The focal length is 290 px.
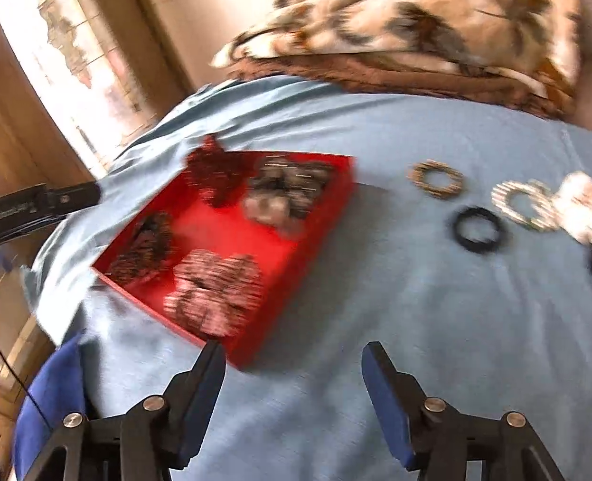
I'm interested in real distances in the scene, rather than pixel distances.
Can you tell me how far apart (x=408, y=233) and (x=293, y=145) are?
240mm

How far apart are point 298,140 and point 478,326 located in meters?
0.355

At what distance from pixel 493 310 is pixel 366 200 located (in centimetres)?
17.0

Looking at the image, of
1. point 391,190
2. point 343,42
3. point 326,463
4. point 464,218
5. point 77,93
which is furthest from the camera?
point 77,93

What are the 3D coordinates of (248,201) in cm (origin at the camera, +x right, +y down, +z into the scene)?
(-4.9, -4.0, 29.3)

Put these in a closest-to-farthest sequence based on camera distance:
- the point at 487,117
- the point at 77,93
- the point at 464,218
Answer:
the point at 464,218
the point at 487,117
the point at 77,93

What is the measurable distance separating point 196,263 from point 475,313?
23.2 centimetres

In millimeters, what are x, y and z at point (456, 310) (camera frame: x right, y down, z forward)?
(120, 50, 190)

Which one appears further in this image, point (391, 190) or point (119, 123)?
point (119, 123)

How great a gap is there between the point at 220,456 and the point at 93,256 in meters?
0.360

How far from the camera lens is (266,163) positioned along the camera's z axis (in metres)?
0.308

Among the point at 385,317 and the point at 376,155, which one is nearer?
the point at 385,317

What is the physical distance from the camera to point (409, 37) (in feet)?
1.281

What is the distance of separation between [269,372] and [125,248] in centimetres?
20.9

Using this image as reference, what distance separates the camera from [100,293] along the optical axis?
28.2 cm

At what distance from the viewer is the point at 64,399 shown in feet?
0.650

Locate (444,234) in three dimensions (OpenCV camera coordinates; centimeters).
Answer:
(13.6, -0.8, 24.3)

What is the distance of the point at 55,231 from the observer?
49.0cm

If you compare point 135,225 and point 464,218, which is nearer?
point 464,218

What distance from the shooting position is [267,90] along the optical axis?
0.627m

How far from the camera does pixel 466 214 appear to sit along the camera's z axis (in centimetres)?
24.8

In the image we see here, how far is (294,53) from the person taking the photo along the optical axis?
21.72 inches

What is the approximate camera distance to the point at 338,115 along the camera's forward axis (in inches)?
18.29
